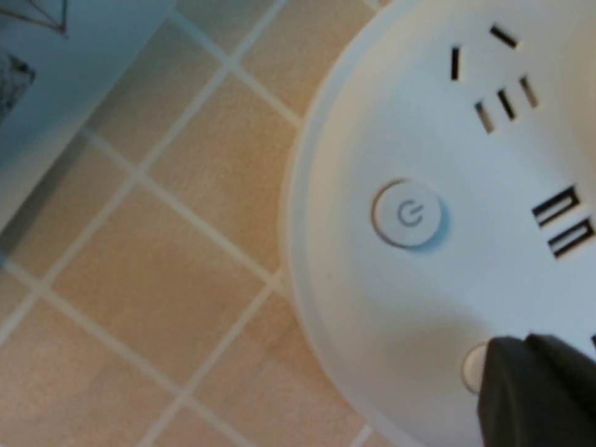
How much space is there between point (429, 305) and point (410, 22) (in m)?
0.066

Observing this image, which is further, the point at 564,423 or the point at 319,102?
the point at 319,102

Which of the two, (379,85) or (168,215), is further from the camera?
(168,215)

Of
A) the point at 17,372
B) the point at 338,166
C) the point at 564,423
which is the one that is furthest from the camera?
the point at 17,372

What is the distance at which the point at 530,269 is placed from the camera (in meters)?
0.132

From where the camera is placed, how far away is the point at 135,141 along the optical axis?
0.500 feet

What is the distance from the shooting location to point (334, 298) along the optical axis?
129 mm

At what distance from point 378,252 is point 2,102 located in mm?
102

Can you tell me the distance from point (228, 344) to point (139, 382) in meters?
0.026

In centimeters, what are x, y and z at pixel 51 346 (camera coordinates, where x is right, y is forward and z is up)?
(-6.5, 15.0, -3.2)

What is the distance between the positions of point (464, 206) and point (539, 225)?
0.019 metres

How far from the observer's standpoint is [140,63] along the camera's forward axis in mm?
152

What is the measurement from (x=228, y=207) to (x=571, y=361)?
0.307 ft

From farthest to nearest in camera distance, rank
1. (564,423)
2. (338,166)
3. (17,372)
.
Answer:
(17,372) → (338,166) → (564,423)

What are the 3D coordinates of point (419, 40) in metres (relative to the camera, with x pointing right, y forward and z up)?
(0.028, 0.130, 0.042)

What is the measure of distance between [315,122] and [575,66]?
0.064 m

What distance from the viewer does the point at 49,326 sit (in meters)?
0.150

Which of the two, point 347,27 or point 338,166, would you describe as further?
point 347,27

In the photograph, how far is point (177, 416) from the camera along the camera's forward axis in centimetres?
15.4

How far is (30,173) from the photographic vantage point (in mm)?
148

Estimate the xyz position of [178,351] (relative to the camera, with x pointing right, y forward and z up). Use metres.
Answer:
(-0.032, 0.154, -0.035)

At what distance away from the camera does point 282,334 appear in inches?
6.19

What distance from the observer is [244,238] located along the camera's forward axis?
0.156 m
